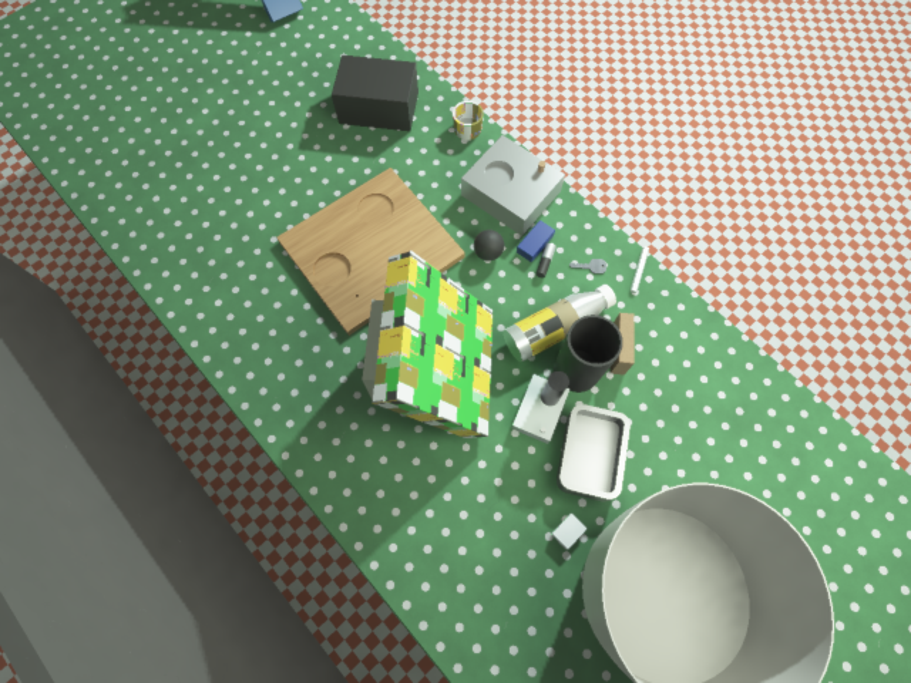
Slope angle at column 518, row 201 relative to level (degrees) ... 0
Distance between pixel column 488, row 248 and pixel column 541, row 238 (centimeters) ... 8.3
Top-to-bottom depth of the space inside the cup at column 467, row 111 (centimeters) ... 3.1
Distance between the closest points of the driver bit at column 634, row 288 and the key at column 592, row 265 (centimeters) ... 3.9
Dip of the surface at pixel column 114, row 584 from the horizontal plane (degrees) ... 90
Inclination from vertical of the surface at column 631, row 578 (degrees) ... 90
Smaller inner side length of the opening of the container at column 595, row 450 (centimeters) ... 5.9
